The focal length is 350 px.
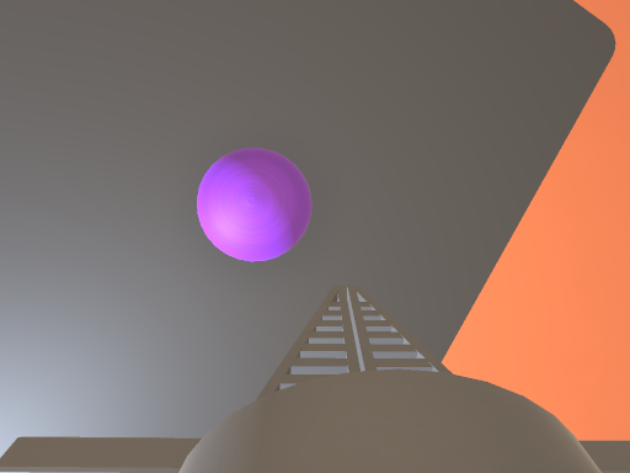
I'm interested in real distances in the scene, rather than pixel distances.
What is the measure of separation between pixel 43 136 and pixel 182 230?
106mm

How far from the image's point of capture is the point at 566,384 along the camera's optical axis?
0.27 meters

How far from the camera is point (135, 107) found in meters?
0.23

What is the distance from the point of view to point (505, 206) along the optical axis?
258mm

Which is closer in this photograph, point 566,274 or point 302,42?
point 302,42

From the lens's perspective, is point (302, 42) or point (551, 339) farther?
point (551, 339)

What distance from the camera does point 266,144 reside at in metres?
0.24

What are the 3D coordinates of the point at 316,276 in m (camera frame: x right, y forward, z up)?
(0.001, 0.244, -0.028)

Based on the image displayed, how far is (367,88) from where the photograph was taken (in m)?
0.25

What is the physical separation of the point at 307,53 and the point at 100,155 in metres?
0.16

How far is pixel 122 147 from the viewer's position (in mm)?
229

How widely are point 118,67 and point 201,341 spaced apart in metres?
0.19

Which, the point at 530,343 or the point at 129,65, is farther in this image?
the point at 530,343

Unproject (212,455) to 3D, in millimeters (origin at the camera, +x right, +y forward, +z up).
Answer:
(-12, 41, -26)

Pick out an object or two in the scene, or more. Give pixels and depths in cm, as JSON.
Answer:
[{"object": "ball", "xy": [254, 205], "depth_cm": 17.3}]

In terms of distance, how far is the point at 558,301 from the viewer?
0.867 ft

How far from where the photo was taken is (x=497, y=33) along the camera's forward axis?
0.26 m

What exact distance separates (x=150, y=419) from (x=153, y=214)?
0.14 m
